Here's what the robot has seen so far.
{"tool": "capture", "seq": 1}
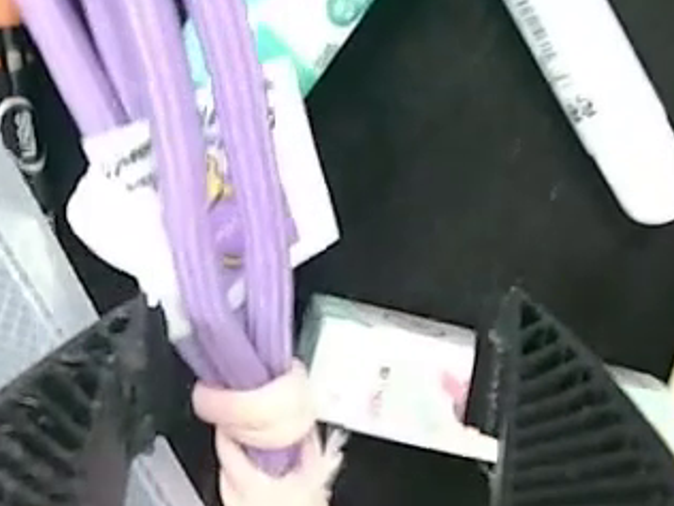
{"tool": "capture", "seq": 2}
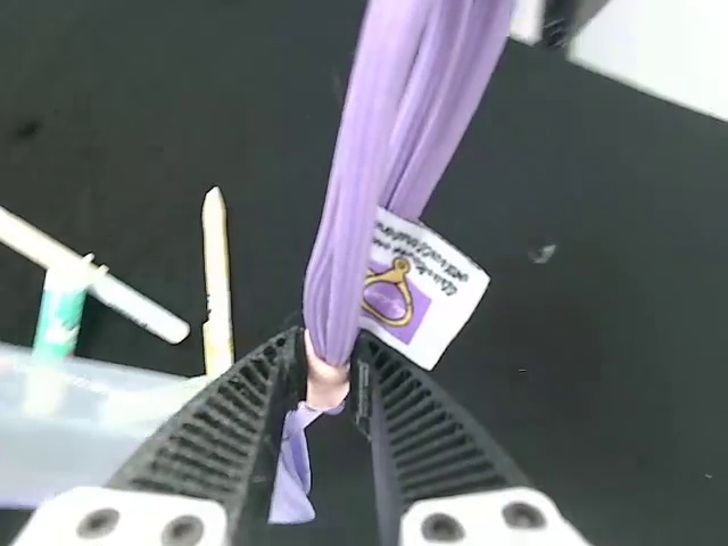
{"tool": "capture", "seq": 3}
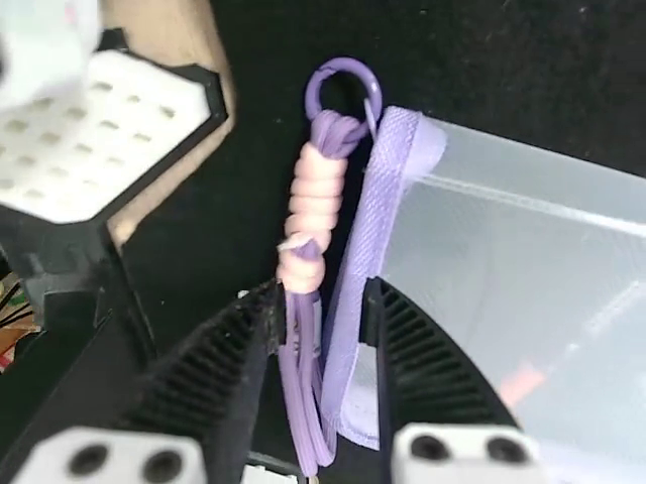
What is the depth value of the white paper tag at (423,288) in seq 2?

124 mm

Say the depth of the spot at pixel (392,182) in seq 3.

130 mm

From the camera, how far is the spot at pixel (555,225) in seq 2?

392 mm

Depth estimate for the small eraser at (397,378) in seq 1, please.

150 mm

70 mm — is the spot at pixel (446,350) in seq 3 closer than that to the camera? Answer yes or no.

no

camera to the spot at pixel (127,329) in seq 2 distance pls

319 mm

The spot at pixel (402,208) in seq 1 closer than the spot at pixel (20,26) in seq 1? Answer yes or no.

no

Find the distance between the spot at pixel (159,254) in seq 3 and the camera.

162 mm

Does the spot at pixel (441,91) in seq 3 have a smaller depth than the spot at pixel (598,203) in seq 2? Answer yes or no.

yes

